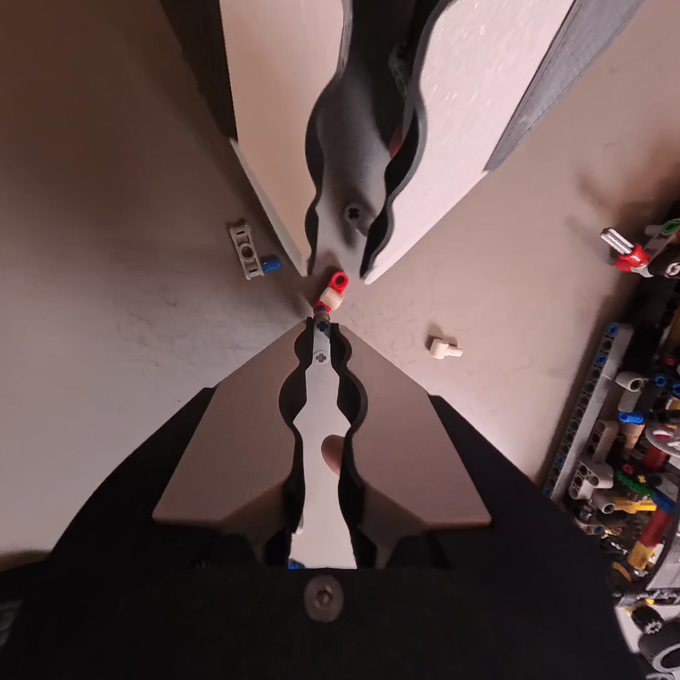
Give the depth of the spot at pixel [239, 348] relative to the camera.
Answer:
16.9 centimeters
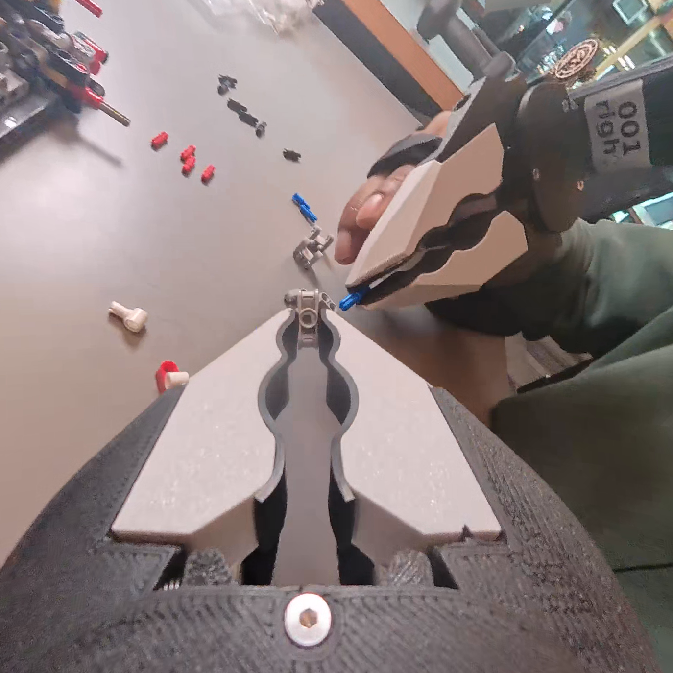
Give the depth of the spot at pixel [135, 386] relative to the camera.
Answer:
16.2 centimeters
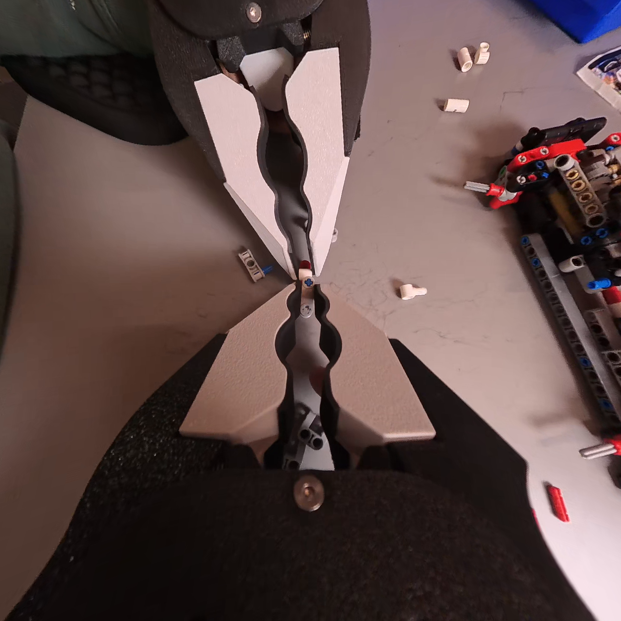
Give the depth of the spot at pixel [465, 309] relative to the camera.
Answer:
16.8 centimeters
